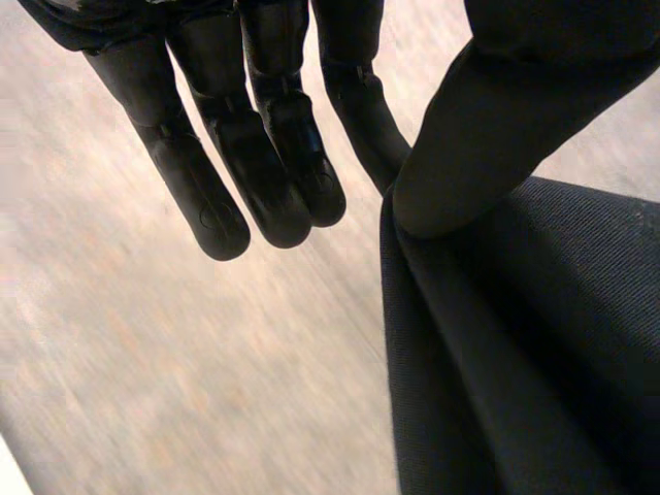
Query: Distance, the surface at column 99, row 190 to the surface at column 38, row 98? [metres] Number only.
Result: 0.23
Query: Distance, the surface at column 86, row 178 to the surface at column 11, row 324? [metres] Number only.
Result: 0.28
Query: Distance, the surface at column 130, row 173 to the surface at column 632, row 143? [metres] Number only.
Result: 1.13
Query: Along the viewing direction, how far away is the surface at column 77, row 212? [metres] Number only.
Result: 0.74
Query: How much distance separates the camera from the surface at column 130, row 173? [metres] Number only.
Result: 0.77
